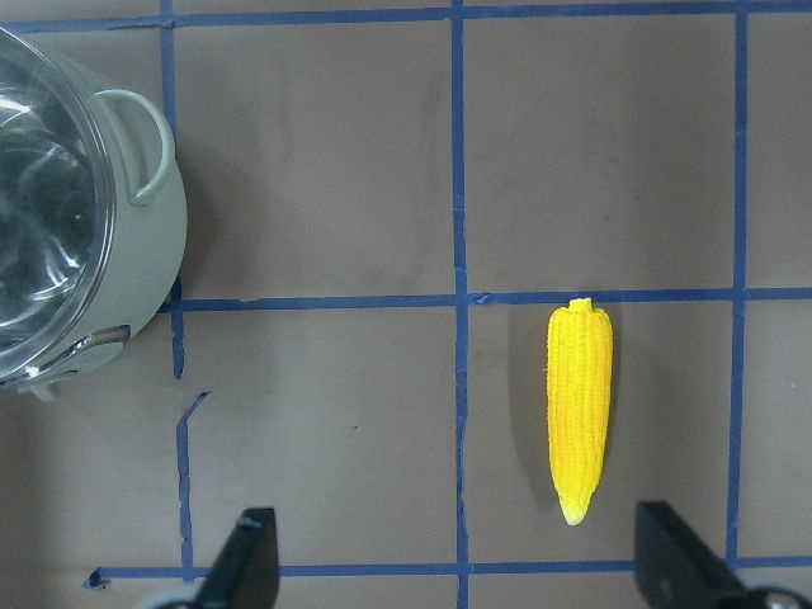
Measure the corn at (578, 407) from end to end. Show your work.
Physical size ≈ 18.6 cm
Opposite edges: (575, 524), (581, 300)
Size in the image = √((581 - 575)² + (524 - 300)²) = 224 px
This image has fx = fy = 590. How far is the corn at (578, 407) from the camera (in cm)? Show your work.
Depth = focal length · physical size / size in the image = 590 · 18.6 / 224 = 49.0 cm
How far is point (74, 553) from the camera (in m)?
0.52
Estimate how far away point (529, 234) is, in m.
0.49
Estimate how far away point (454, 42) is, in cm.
48.4
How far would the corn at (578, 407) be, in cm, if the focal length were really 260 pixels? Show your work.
Depth = focal length · physical size / size in the image = 260 · 18.6 / 224 = 21.6 cm
